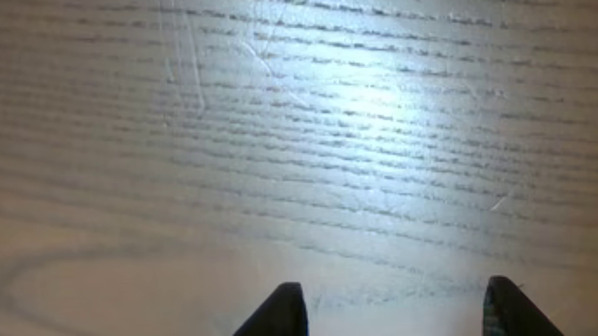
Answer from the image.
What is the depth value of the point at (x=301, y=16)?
Approx. 5.5 inches

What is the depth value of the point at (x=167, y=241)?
Approx. 8.2 inches

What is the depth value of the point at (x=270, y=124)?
Approx. 6.5 inches

